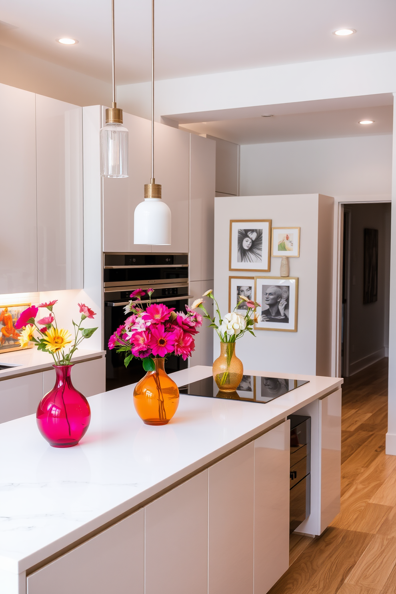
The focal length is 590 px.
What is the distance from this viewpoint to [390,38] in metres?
3.69

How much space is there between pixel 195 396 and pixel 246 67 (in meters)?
2.78

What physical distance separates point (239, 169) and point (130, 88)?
2.23 metres

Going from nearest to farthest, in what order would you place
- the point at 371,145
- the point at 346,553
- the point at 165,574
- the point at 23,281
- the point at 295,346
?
1. the point at 165,574
2. the point at 346,553
3. the point at 23,281
4. the point at 295,346
5. the point at 371,145

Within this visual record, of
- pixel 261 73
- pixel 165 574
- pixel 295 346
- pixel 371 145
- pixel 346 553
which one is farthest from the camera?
pixel 371 145

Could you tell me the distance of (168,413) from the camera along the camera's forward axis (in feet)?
6.91

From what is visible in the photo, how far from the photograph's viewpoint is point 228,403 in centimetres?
248

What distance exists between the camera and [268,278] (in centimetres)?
524

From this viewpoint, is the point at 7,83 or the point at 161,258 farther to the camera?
the point at 161,258

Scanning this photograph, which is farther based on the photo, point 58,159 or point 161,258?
point 161,258

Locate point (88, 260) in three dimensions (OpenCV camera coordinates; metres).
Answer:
(-0.76, -0.25, 4.05)

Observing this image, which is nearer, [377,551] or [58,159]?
[377,551]

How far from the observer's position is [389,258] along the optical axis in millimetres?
9446

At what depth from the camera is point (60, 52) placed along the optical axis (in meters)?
4.01

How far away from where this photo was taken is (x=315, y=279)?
5.09m

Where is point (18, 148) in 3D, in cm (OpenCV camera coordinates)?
(-107, -88, 350)

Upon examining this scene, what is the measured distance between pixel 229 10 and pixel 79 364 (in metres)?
2.30

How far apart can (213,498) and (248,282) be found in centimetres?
360

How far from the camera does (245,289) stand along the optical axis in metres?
5.36

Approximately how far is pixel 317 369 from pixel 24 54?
3468mm

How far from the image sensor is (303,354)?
5.18 metres

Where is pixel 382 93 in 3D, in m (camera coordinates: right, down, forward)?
(1.27, -1.40, 4.06)

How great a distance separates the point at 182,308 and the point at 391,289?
5.49 feet
